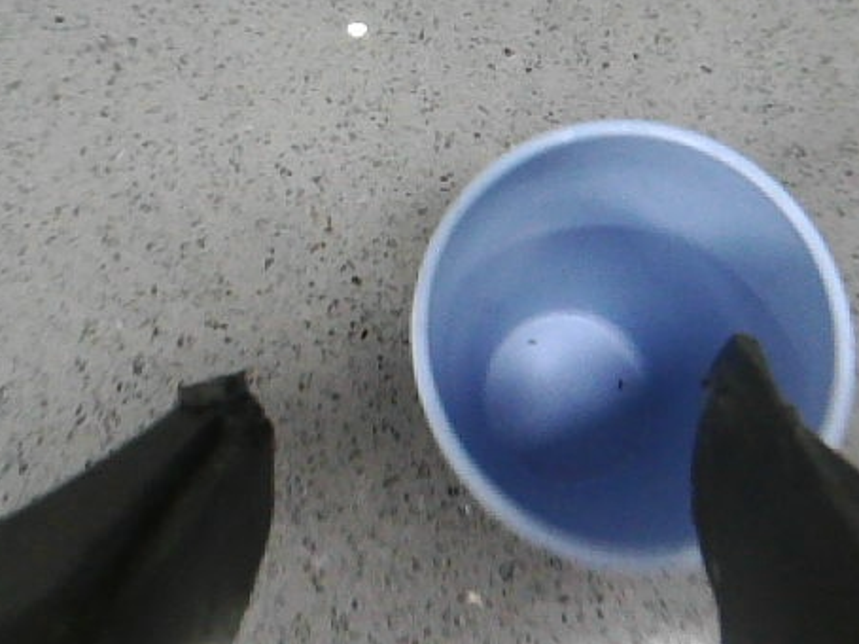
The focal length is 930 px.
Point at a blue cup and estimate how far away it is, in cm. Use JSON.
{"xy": [591, 271], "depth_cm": 24.6}
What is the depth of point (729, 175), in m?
0.177
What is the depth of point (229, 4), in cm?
30.1
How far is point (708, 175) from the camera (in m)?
0.181
